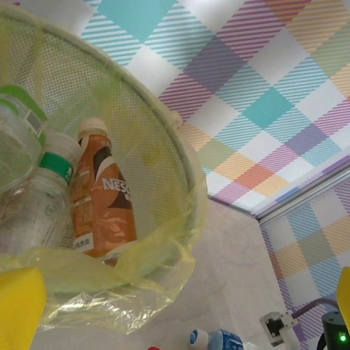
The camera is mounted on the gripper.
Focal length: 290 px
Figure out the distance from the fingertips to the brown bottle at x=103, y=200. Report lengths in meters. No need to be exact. 0.18 meters
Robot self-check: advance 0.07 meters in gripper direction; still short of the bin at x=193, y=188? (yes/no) yes
